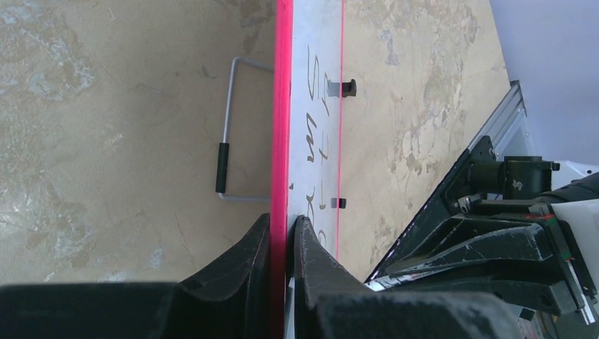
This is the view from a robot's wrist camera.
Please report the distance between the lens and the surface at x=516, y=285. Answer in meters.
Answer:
About 0.212 meters.
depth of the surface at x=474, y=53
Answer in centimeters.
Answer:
About 64.1 centimeters.
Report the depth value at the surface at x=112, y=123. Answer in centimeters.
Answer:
About 28.4 centimeters.
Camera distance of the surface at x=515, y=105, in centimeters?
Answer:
About 75.2 centimeters.
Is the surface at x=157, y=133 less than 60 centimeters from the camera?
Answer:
Yes.
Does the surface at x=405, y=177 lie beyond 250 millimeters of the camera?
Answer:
Yes.
